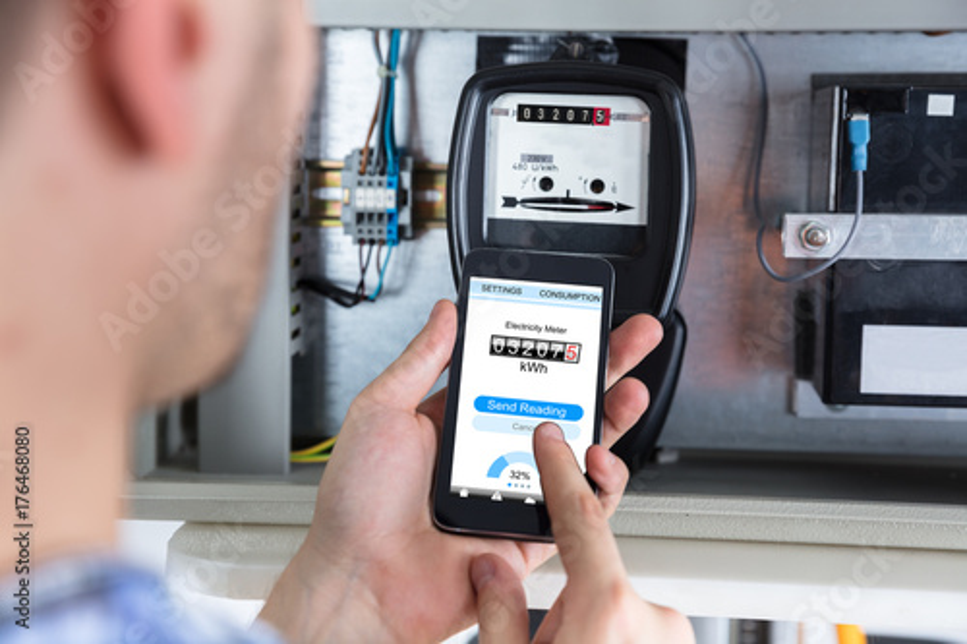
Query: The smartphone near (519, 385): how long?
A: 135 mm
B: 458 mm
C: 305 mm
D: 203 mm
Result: A
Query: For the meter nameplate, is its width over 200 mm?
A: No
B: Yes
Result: A
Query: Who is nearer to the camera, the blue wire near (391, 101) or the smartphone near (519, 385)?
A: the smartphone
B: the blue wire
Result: A
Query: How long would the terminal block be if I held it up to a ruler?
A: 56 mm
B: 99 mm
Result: A
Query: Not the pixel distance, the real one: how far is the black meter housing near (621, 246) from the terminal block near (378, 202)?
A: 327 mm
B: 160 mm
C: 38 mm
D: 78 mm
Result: B
